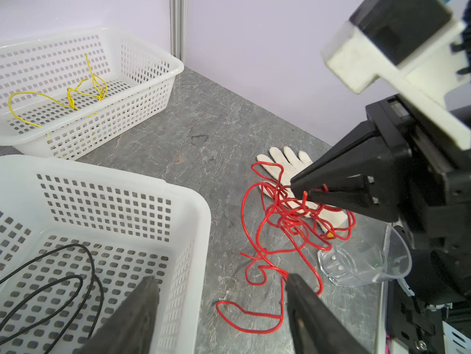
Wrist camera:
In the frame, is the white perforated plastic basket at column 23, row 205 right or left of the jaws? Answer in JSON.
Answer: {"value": "left"}
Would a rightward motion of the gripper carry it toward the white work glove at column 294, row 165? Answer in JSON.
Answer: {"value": true}
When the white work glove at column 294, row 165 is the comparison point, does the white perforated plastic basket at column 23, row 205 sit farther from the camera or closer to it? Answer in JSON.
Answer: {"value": "closer"}
